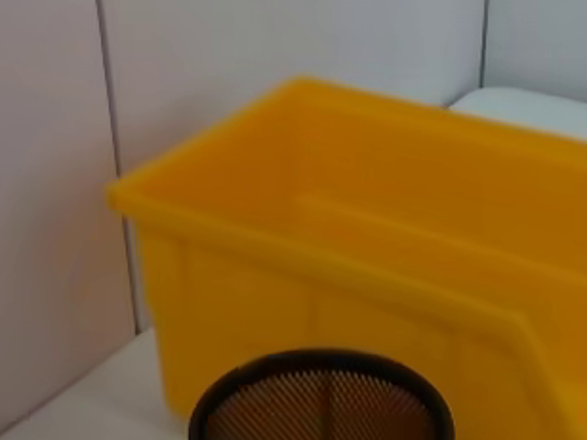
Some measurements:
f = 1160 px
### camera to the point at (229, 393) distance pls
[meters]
0.376 m

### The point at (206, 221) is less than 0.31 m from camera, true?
no

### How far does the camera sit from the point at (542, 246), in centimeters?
50.3 cm

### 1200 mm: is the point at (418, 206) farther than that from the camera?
no

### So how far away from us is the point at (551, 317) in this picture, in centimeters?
51.1 cm

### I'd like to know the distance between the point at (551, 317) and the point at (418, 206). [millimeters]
77 mm

